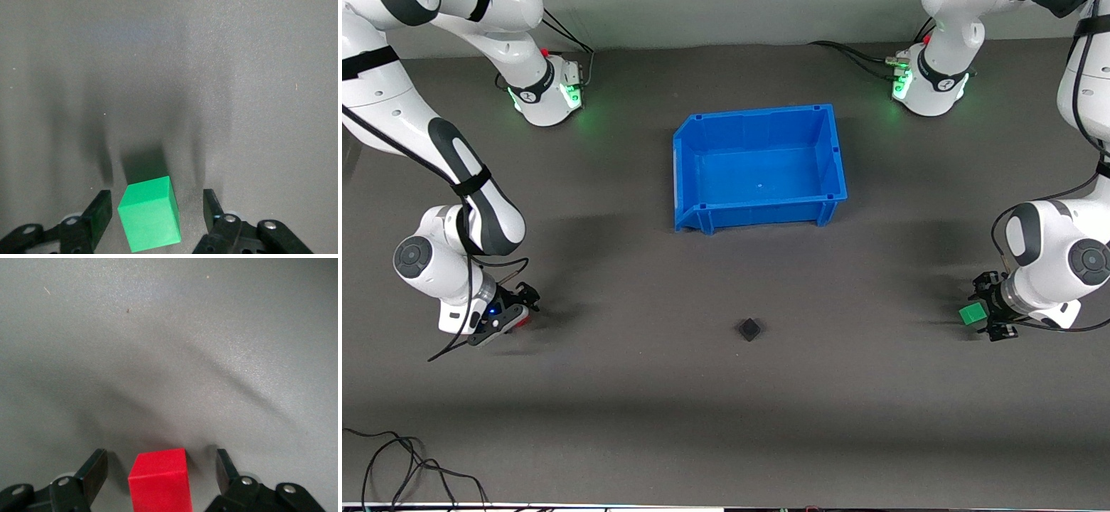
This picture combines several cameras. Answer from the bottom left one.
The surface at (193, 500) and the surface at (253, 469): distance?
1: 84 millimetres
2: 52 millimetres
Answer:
2: 52 millimetres
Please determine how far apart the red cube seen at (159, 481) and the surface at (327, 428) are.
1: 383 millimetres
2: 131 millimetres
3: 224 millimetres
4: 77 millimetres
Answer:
2: 131 millimetres
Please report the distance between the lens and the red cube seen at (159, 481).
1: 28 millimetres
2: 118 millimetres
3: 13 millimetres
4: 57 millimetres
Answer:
2: 118 millimetres
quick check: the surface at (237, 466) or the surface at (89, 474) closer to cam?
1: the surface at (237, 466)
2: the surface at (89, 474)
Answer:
2: the surface at (89, 474)
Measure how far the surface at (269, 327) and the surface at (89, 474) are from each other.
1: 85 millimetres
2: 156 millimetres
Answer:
2: 156 millimetres
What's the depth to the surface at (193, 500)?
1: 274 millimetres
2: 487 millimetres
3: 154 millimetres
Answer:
3: 154 millimetres
